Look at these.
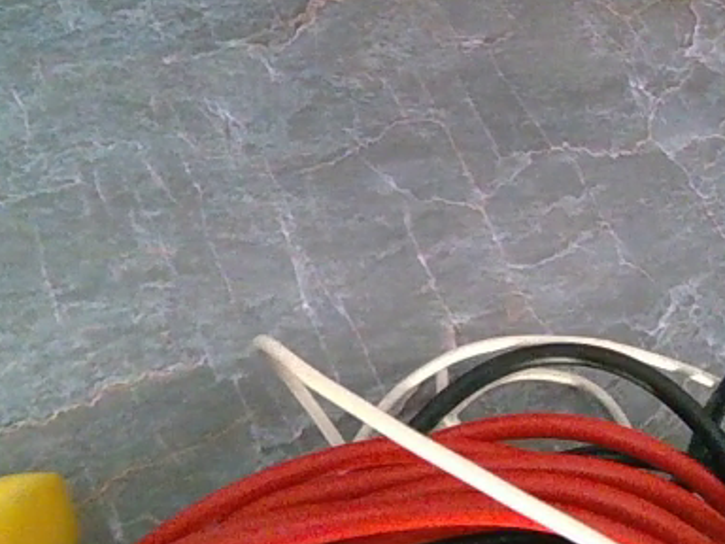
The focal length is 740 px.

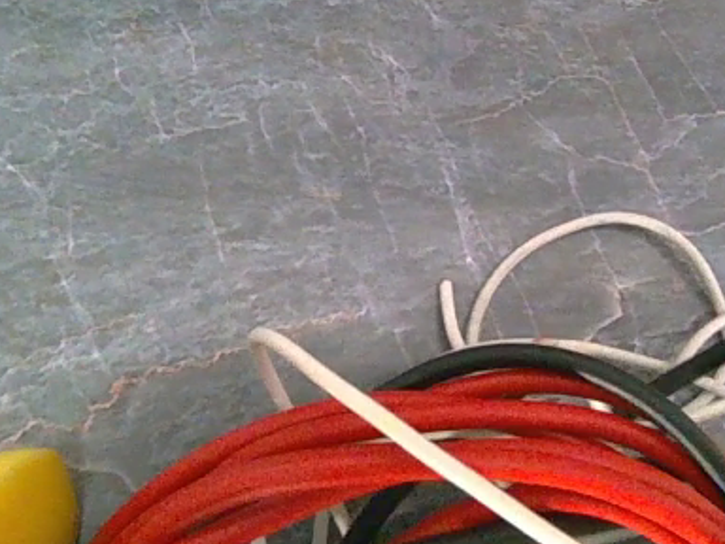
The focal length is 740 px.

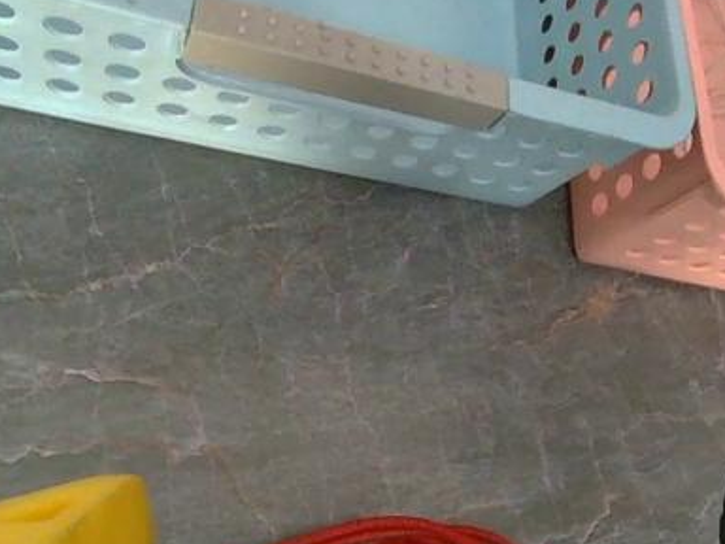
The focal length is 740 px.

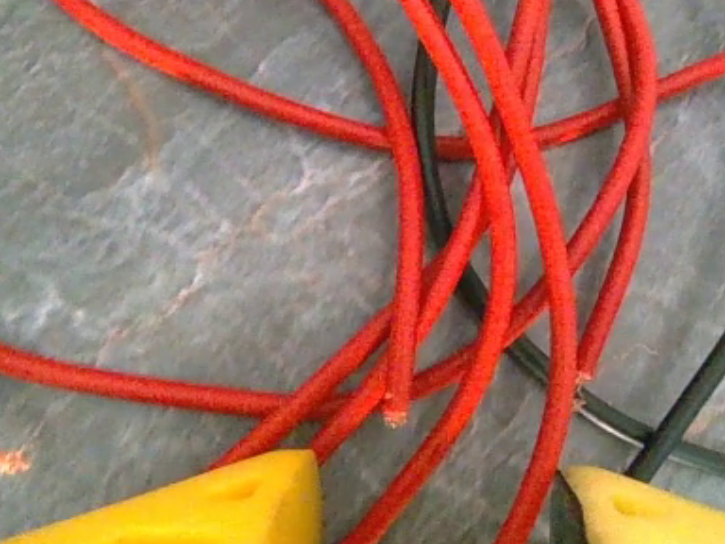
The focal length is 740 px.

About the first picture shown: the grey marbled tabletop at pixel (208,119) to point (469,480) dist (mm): 75
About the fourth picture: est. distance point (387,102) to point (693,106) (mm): 49
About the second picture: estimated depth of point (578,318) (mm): 116
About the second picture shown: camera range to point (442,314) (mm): 113
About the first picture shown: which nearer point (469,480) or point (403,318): point (469,480)
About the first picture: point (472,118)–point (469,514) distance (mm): 77
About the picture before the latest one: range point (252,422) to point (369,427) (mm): 36
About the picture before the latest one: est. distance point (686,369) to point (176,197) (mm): 201
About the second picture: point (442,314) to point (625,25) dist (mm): 63
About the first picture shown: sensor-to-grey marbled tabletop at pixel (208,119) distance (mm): 126
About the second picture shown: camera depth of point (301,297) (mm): 110
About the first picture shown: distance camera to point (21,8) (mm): 123
